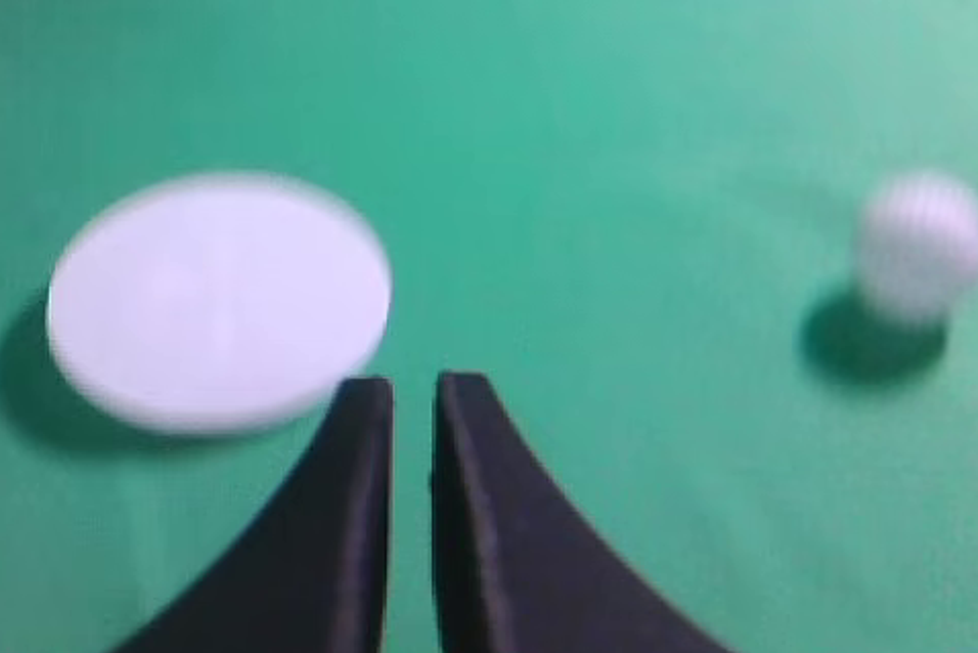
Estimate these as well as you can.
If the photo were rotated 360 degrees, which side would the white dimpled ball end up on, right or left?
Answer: Right
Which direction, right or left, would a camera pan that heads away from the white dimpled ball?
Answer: Left
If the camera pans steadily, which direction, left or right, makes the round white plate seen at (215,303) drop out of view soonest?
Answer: Right
